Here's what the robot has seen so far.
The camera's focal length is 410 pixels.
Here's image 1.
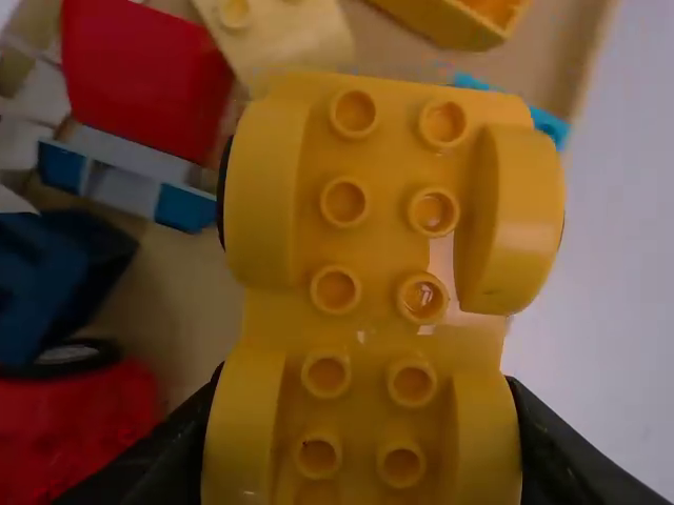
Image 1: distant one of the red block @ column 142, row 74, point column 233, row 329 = point column 233, row 329
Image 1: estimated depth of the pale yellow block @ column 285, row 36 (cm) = 10.5
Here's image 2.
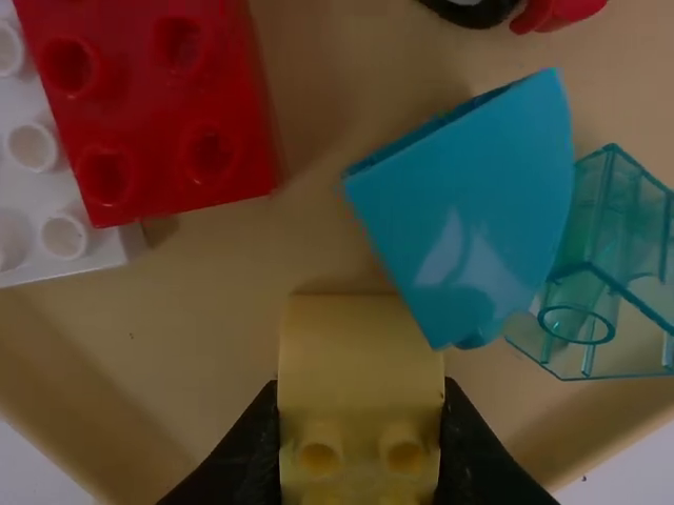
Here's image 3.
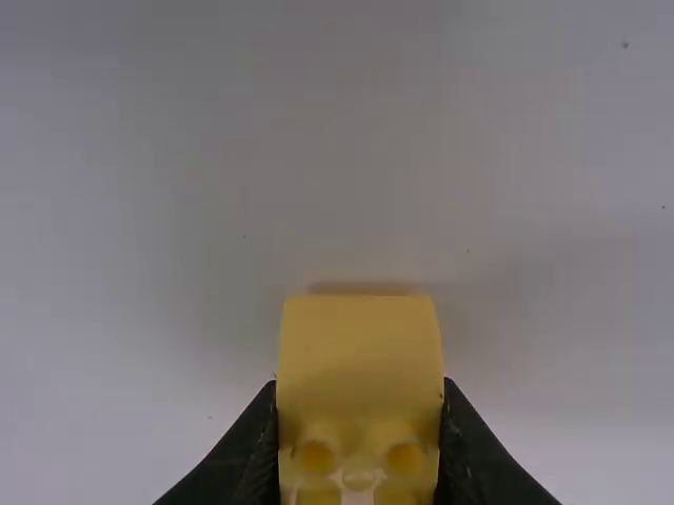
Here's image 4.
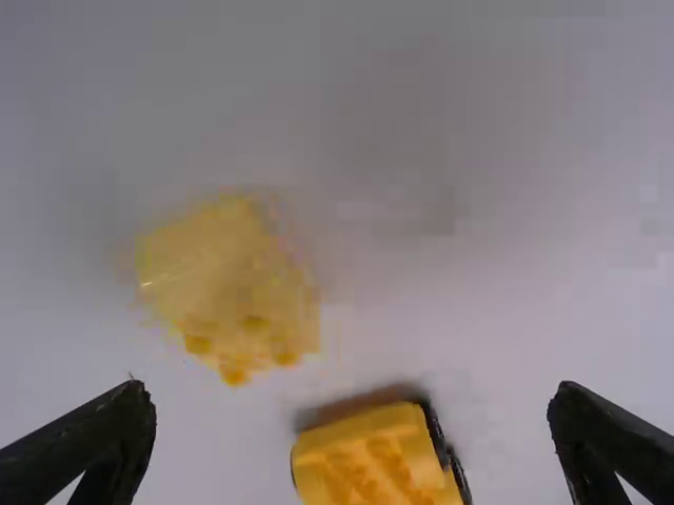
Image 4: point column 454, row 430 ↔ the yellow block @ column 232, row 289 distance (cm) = 14.6
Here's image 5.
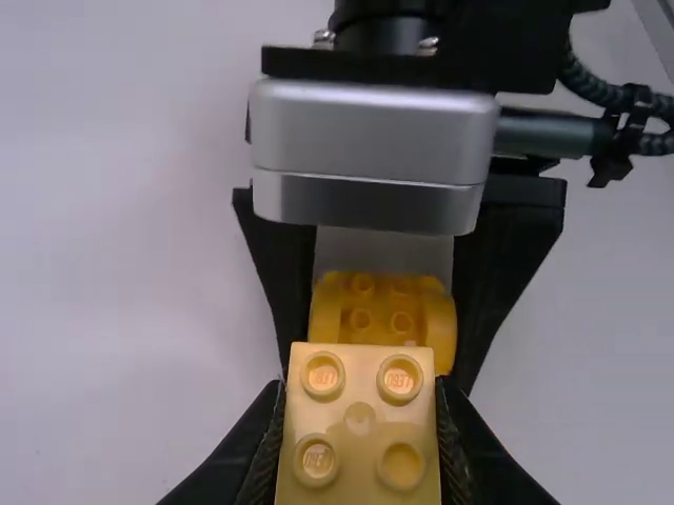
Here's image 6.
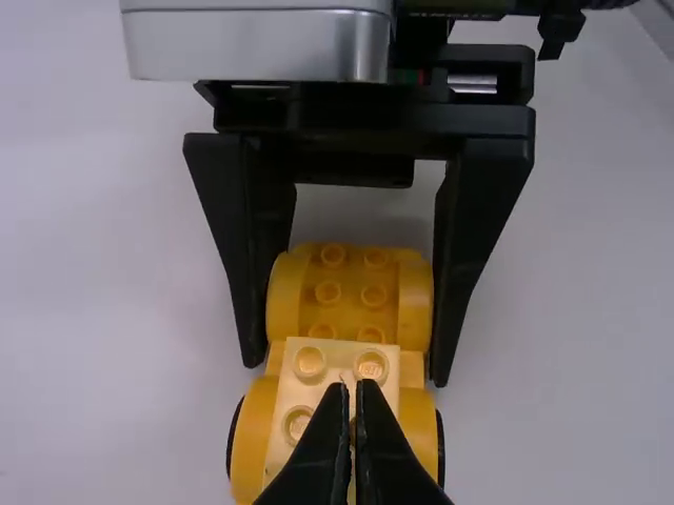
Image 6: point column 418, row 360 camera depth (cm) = 13.2
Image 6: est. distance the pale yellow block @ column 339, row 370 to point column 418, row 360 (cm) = 3.2
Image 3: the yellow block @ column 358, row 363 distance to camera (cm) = 7.9
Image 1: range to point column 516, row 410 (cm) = 7.3
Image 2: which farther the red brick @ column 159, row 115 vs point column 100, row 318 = point column 100, row 318
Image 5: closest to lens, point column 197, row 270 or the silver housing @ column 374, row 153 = silver housing @ column 374, row 153
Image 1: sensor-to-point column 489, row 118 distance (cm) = 7.3
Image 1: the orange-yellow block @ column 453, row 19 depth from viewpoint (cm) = 10.9
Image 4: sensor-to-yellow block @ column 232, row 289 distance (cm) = 10.3
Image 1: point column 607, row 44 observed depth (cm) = 12.8
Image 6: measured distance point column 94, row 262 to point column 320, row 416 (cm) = 15.8
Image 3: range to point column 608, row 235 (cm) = 8.8
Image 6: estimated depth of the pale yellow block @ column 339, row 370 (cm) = 11.2
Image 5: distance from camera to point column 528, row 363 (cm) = 17.7
